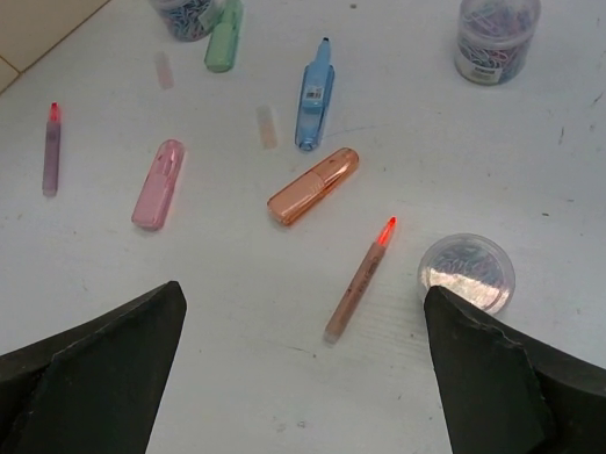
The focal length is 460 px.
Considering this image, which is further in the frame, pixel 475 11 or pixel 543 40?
pixel 543 40

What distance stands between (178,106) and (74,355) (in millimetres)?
392

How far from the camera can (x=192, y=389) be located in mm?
344

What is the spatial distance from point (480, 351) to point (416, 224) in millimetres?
259

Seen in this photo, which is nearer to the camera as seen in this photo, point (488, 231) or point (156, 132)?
point (488, 231)

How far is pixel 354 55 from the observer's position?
420 millimetres

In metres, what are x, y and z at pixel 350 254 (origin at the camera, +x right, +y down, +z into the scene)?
(0.037, 0.022, 0.354)

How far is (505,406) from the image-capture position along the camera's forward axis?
84mm

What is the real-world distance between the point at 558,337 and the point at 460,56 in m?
0.23

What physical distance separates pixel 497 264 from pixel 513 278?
0.041ft

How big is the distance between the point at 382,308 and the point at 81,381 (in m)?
0.27

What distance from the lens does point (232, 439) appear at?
32.4 cm

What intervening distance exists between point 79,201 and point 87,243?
4.5 centimetres

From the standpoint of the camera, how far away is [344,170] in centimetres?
37.0

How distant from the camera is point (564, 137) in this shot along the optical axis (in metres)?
0.35

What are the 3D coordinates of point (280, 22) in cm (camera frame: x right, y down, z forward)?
(-2.2, -20.1, 45.4)

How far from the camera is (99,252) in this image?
0.41 meters

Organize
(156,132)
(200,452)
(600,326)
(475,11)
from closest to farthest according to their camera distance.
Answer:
(600,326), (200,452), (475,11), (156,132)

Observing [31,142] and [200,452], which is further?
[31,142]

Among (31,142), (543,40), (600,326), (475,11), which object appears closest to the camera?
(600,326)

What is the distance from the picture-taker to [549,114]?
0.36 m

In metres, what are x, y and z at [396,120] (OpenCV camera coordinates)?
(0.080, -0.091, 0.387)

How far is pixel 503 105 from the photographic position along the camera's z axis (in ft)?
1.21
